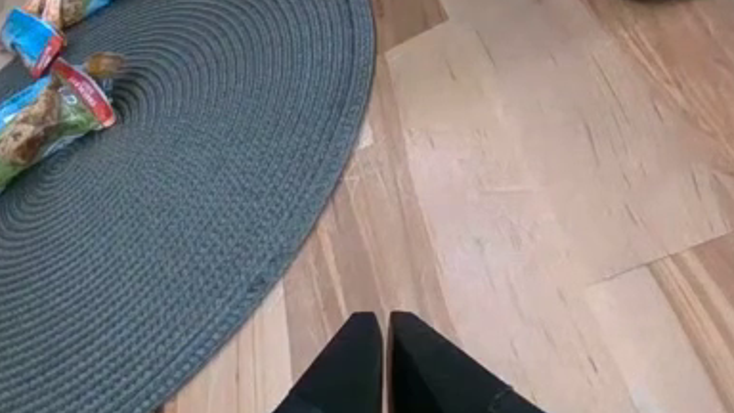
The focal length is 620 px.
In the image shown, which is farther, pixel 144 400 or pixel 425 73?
pixel 425 73

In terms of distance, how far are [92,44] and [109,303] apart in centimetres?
23.6

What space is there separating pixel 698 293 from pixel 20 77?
43.8 centimetres

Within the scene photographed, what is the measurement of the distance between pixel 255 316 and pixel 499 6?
0.156 meters

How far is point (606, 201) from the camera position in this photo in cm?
18.7

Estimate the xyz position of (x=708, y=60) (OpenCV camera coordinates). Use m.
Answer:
(0.103, -0.044, 0.198)

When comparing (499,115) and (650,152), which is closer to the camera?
(650,152)

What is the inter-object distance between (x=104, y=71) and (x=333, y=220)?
21.1cm

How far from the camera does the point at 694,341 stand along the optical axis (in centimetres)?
15.4

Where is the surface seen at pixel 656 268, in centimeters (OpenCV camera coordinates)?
(7.6, 1.7, 16.9)

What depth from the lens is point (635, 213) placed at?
0.181 m

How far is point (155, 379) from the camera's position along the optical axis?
0.208 metres

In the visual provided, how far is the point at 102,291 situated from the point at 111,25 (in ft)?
0.775

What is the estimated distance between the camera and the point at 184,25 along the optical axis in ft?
1.193

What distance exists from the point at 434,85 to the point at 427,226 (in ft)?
0.216

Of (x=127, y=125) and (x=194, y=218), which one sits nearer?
(x=194, y=218)

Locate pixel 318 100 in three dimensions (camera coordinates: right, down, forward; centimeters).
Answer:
(-2.1, -4.5, 26.4)

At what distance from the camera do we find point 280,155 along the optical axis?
25.2 cm

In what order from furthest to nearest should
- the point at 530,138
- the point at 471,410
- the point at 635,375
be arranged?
1. the point at 530,138
2. the point at 635,375
3. the point at 471,410

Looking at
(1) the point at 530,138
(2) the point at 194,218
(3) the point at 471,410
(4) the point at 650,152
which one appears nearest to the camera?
(3) the point at 471,410

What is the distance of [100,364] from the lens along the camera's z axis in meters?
0.224

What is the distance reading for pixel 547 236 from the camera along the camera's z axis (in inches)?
7.37

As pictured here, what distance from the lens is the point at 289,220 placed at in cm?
22.8
